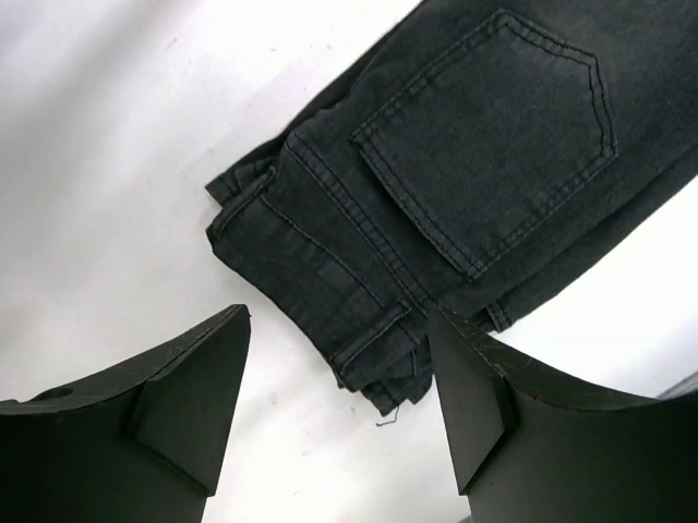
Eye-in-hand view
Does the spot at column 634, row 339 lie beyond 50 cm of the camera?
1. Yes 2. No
2.

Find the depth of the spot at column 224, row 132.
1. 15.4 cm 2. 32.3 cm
2.

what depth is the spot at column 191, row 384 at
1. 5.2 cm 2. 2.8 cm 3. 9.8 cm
3.

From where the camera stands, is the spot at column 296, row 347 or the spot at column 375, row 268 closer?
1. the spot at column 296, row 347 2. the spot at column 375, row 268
2.

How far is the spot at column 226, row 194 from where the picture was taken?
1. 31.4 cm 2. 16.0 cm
1.

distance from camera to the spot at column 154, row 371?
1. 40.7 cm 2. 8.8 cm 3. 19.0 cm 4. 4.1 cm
2.

